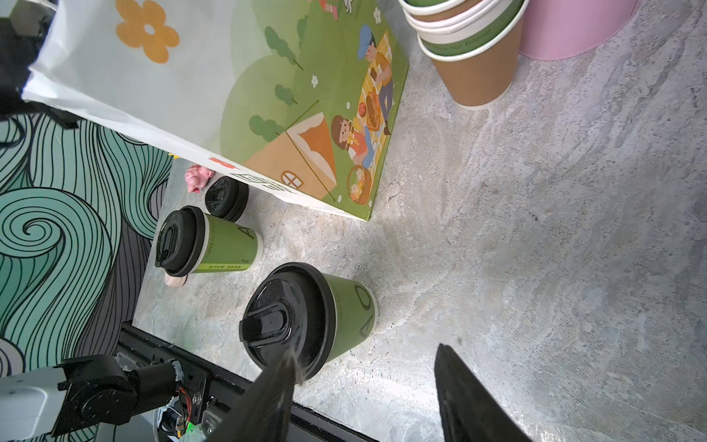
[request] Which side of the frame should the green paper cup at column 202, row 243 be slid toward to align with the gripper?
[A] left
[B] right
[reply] [B] right
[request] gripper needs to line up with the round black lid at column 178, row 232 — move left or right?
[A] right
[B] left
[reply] [B] left
